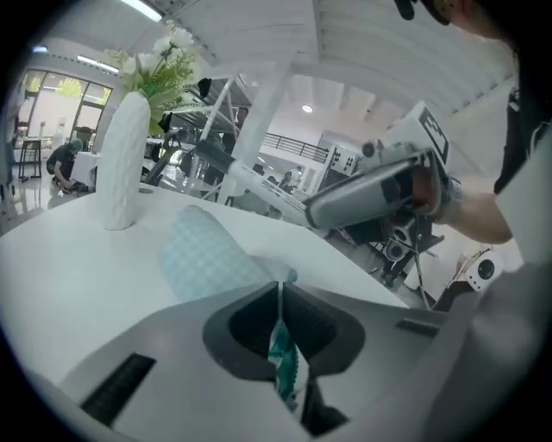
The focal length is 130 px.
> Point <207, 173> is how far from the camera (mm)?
1792 mm
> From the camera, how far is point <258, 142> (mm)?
1489 mm
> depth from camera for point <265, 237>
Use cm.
36.3 cm
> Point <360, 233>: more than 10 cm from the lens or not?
yes
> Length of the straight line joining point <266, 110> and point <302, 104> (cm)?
624.1 cm
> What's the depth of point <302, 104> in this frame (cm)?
533.4 cm
